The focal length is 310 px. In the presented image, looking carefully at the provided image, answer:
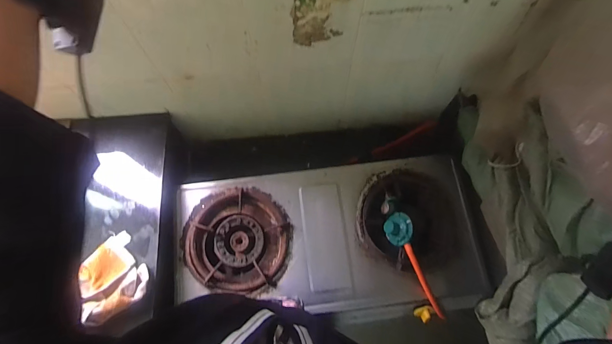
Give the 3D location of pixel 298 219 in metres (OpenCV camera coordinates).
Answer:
(-0.017, 0.113, 0.728)

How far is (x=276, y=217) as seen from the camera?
0.734 metres

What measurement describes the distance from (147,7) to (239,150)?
0.485 m

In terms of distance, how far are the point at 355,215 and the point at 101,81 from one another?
0.621 meters

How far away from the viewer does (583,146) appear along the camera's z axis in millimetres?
414

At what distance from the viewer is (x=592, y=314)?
412 millimetres

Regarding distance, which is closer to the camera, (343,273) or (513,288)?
(513,288)

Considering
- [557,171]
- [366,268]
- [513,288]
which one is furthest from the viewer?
[366,268]

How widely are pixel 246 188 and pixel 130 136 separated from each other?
0.983 feet

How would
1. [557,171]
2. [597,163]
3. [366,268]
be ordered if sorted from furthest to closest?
[366,268] → [557,171] → [597,163]

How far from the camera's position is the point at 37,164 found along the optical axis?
0.758 feet

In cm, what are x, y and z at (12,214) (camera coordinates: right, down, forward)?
(-20.3, 2.9, 21.0)

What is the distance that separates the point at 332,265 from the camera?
27.88 inches

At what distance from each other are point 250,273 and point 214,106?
0.417 meters

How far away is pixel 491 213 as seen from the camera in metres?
0.623

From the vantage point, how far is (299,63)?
0.632 metres

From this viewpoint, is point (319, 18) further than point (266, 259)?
No

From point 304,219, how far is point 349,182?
0.145 m

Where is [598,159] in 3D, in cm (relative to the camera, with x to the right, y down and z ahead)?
(38.9, -1.6, 40.7)

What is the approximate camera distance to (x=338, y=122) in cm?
87.9

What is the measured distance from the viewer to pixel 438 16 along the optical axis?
558 mm

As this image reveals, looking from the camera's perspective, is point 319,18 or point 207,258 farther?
point 207,258

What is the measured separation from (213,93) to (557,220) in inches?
27.61
